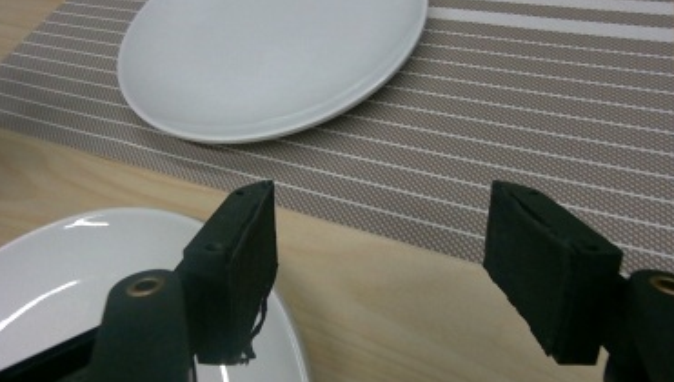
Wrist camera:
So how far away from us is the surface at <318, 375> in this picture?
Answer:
about 15.8 cm
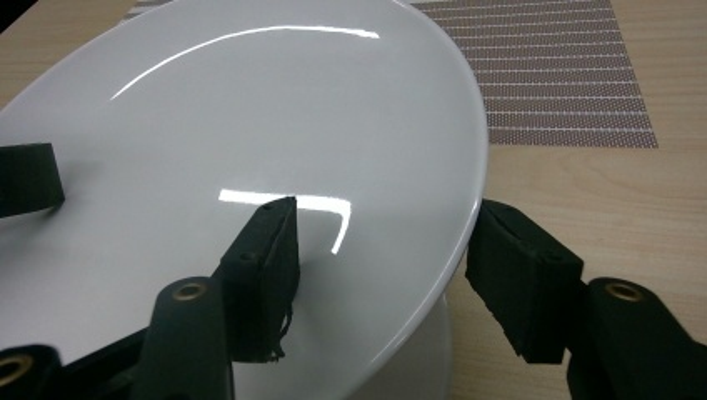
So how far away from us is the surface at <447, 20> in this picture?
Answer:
about 27.7 cm
